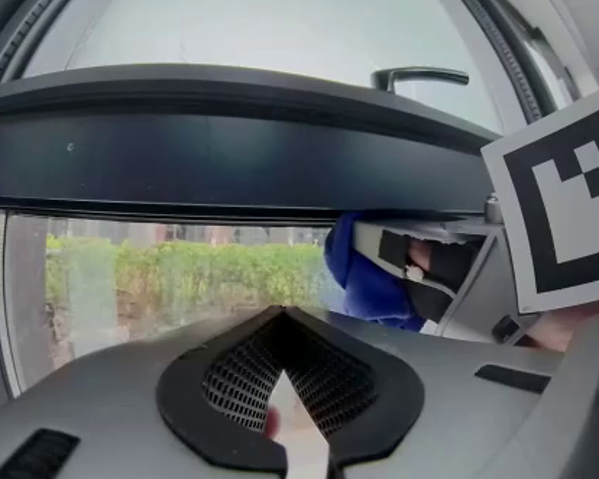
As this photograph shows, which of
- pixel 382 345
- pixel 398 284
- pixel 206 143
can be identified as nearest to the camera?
pixel 382 345

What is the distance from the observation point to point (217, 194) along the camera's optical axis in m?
0.121

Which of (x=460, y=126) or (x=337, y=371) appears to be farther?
(x=460, y=126)

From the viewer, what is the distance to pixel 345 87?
13.5 centimetres

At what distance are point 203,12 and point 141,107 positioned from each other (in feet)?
0.719

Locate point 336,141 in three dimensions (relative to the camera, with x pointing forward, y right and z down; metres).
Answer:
(0.145, 0.028, -0.069)

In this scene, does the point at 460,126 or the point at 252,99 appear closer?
the point at 252,99

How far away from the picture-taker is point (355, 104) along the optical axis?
0.141 metres

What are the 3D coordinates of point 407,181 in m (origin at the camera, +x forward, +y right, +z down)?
(0.164, 0.087, -0.044)

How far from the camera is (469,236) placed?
9.8 centimetres

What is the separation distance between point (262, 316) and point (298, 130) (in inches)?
4.61

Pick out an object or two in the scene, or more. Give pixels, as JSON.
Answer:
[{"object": "green hedge", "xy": [187, 266]}]

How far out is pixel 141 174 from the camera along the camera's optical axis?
10.6 cm

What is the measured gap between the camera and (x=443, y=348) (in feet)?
0.227

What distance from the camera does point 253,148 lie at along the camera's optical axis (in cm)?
12.7

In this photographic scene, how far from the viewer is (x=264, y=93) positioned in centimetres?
11.8

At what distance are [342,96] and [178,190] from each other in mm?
126

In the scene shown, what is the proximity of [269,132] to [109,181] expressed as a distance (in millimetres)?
108
